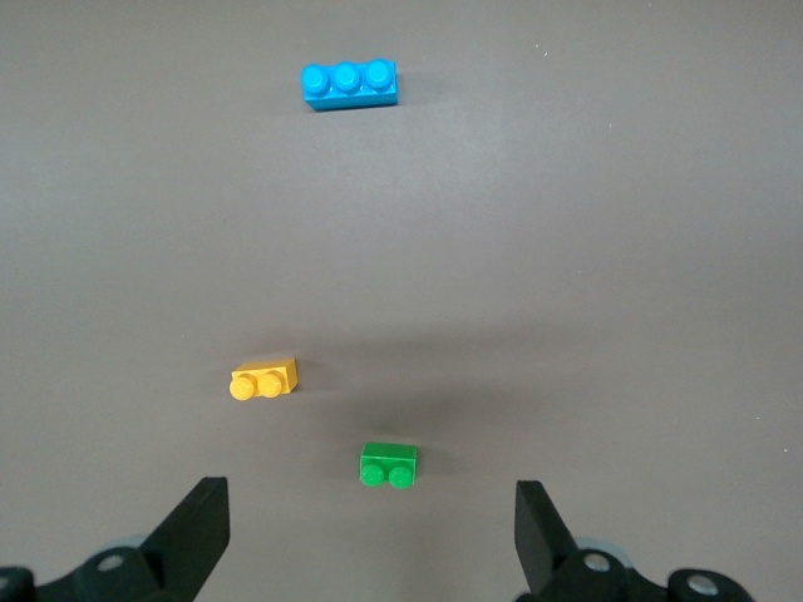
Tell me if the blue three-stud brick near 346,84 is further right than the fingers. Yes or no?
no
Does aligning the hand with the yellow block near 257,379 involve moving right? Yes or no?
no
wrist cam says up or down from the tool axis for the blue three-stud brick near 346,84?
Up, in its own frame.
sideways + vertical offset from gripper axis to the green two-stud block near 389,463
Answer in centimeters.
Move the gripper 0.8 cm left and 14.7 cm down.
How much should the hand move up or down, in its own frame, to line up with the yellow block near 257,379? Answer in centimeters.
The up/down offset of the yellow block near 257,379 from the tool axis, in the end effector's frame, is 4.9 cm down.
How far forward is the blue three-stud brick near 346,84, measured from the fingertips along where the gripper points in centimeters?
Roughly 33.4 cm ahead of the tips.
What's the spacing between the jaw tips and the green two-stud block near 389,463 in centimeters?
The green two-stud block near 389,463 is 39.8 cm away.
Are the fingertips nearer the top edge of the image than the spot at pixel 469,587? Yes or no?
Yes.
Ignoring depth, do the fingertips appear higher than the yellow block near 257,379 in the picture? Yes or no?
No.
